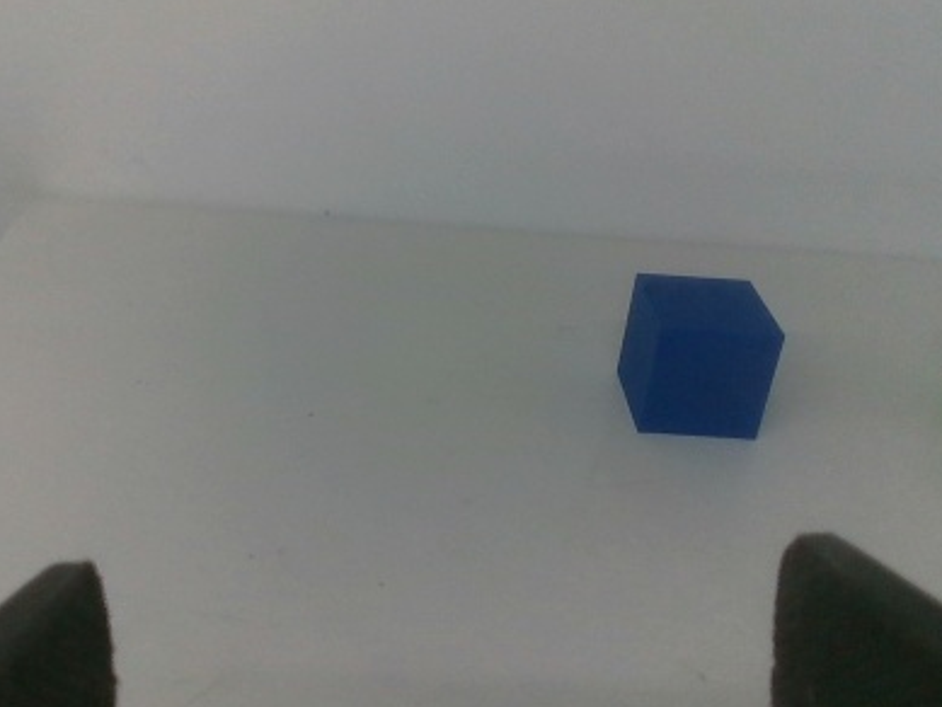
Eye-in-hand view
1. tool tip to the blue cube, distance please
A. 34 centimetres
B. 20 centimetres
A.
